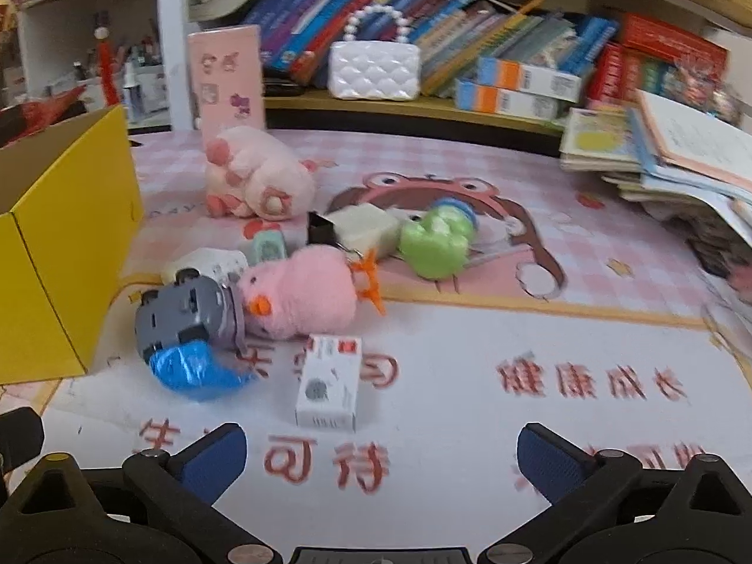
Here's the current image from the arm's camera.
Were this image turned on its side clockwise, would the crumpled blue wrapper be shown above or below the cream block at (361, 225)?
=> above
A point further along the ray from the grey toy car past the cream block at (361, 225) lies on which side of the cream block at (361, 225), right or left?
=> right
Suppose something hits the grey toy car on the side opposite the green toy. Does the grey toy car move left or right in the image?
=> right
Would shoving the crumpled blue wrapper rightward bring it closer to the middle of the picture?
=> yes
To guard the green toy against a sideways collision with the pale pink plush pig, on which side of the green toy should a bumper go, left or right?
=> left
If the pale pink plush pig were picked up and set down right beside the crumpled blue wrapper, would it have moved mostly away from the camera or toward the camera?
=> toward the camera
